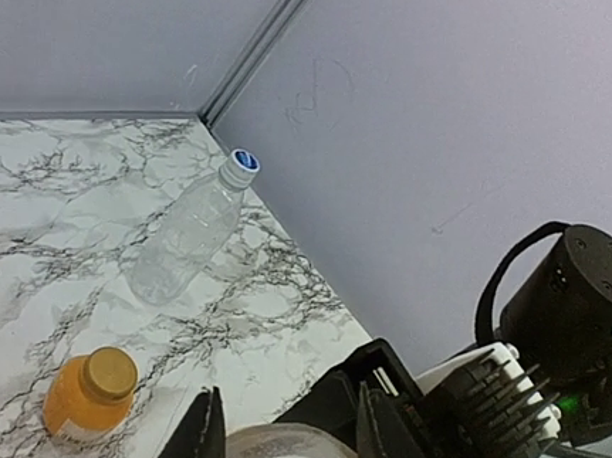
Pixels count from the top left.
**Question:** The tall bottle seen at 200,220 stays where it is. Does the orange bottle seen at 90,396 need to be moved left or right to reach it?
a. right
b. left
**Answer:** a

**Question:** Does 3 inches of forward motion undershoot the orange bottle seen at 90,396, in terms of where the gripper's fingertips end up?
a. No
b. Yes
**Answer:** b

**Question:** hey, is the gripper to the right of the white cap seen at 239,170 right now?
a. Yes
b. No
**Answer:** a

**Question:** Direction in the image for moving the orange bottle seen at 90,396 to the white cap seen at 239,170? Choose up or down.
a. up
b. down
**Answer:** a

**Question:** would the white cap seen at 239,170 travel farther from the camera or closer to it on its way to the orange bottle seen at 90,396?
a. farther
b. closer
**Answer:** b

